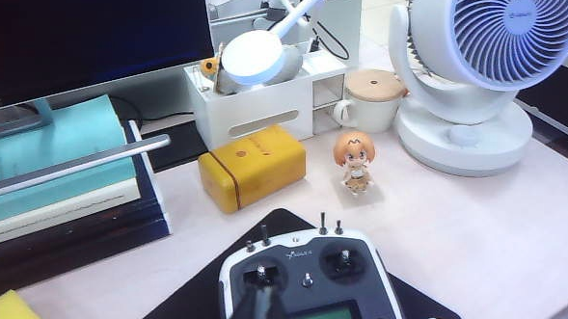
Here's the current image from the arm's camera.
[INFO] fingertips → the grey controller seen at <316, 297>: 14.5 inches
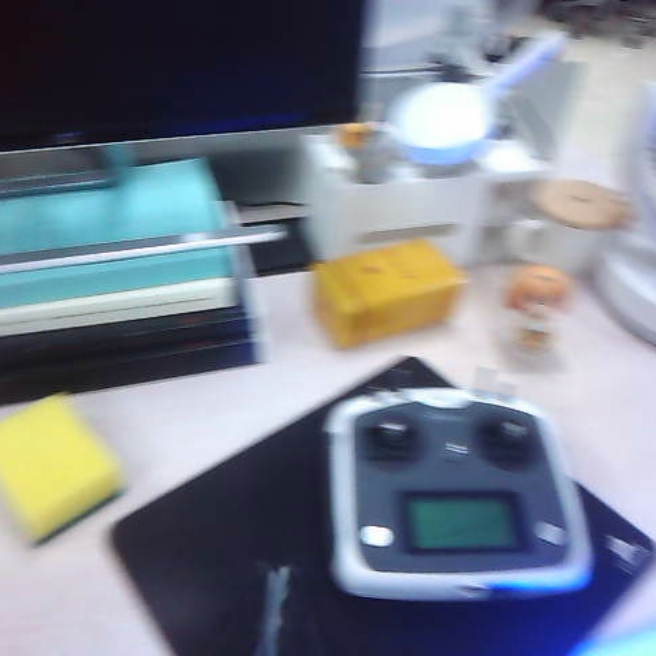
[INFO] fingertips → the controller seen at <457, 491>: 14.1 inches
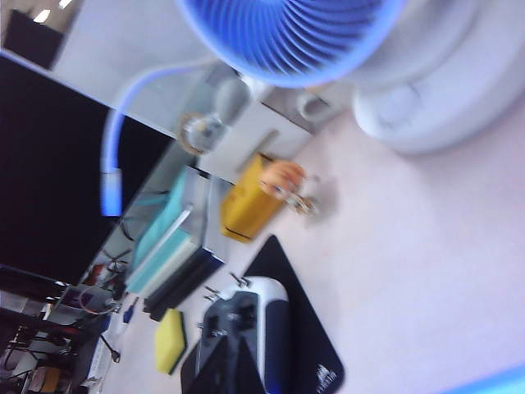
[INFO] fingertips → the controller seen at <246, 324>: 14.8 inches
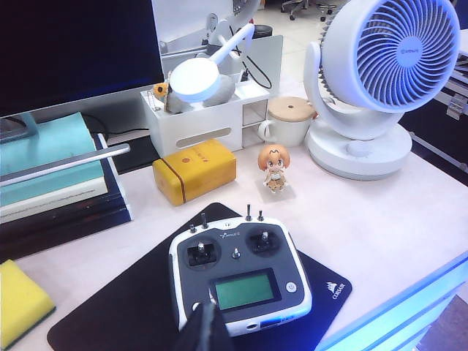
[INFO] fingertips → the sponge seen at <21, 303>: 17.2 inches
